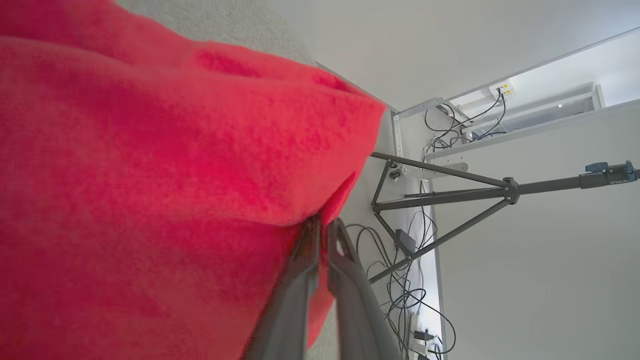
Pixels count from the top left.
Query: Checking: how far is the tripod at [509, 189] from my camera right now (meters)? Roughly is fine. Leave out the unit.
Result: 0.59
